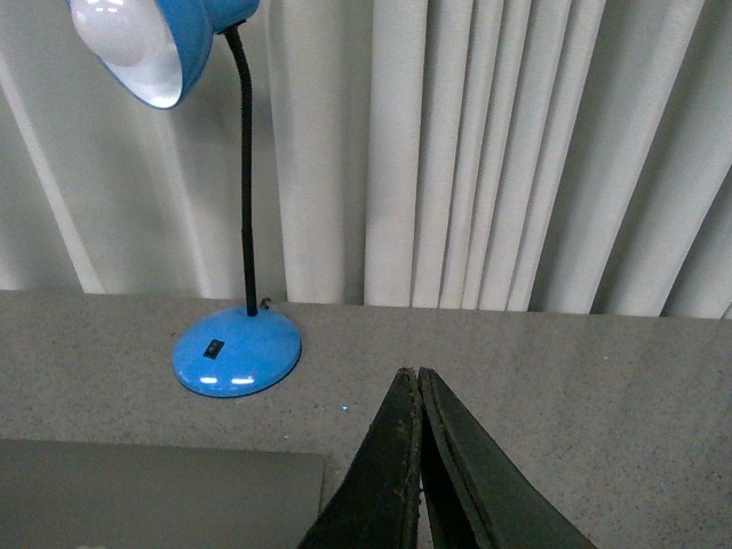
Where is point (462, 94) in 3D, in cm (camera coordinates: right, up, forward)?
(9.2, 17.8, 43.5)

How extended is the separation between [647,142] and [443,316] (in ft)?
0.952

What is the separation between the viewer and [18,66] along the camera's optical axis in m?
0.436

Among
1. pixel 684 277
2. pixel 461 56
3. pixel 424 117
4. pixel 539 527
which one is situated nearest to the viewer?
pixel 539 527

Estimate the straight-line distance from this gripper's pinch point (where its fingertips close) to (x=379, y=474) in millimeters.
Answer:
34

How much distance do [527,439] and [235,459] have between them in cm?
26.3

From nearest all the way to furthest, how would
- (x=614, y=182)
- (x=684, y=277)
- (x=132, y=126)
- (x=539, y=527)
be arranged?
(x=539, y=527) < (x=614, y=182) < (x=132, y=126) < (x=684, y=277)

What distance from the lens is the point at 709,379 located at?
0.491 metres

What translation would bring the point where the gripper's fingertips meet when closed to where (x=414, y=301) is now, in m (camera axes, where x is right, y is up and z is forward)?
(0.054, -0.005, 0.490)

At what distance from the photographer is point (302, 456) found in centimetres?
38.9

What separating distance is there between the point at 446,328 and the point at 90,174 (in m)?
0.458

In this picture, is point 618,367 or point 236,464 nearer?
point 236,464

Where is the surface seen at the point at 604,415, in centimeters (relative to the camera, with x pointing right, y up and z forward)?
(23.4, -13.3, 44.4)

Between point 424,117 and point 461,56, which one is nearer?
point 461,56

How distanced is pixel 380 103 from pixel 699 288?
0.463 m

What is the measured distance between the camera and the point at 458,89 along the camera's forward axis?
42.9 centimetres

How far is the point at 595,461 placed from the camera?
39.9 cm

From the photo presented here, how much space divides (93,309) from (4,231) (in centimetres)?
15.2

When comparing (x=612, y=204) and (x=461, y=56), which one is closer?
(x=461, y=56)

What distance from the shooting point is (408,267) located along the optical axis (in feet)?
1.826

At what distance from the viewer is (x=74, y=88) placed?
0.474 m

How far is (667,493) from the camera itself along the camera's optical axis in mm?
374

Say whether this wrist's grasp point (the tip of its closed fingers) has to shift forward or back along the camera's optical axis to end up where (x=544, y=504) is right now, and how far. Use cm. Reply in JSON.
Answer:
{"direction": "back", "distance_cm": 3.8}

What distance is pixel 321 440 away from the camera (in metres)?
0.413

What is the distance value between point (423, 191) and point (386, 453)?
44.8 centimetres

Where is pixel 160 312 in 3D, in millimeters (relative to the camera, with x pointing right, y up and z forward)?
(-261, -41, 574)

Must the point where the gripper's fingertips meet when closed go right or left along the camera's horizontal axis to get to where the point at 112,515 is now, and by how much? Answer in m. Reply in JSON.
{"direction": "left", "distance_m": 0.200}
